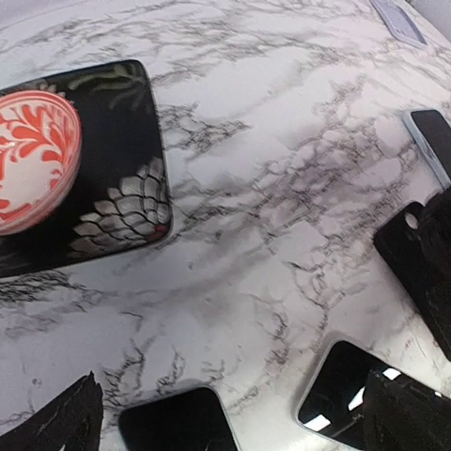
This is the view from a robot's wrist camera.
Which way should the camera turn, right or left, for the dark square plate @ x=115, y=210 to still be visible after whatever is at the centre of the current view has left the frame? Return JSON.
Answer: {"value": "left"}
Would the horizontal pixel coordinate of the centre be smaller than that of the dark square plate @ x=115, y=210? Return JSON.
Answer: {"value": "no"}
